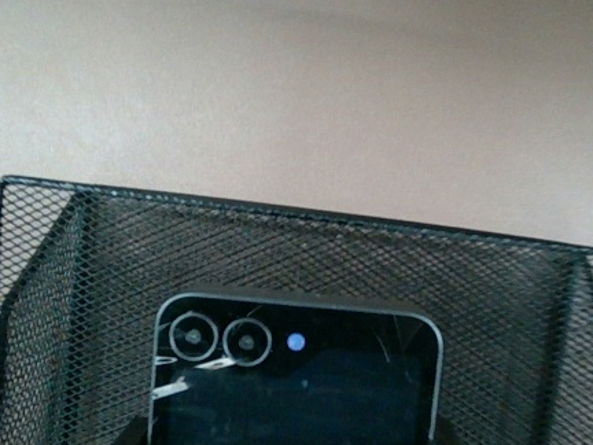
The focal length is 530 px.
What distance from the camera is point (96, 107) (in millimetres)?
260

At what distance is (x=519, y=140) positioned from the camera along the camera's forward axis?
10.02 inches

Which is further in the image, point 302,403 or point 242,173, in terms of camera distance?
point 242,173

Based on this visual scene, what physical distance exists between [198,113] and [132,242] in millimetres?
69

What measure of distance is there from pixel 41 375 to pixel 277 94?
167mm

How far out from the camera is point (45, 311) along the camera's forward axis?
0.769ft

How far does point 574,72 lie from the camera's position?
0.25 metres

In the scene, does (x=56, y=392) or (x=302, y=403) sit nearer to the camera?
(x=302, y=403)

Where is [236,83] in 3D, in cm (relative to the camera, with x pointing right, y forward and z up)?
(-2.8, 25.8, 6.6)

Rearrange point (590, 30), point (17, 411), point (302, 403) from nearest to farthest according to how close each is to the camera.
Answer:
point (302, 403), point (17, 411), point (590, 30)

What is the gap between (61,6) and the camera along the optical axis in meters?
0.26

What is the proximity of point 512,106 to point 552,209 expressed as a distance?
54 millimetres

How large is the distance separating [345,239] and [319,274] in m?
0.02

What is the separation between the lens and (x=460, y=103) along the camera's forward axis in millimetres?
255

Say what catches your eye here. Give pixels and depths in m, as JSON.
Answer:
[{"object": "black phone", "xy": [293, 442], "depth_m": 0.135}]

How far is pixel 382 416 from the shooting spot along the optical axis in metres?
0.13

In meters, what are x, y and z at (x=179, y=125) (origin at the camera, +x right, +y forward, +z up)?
(-0.055, 0.259, 0.046)

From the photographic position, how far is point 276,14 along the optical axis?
25.7 cm
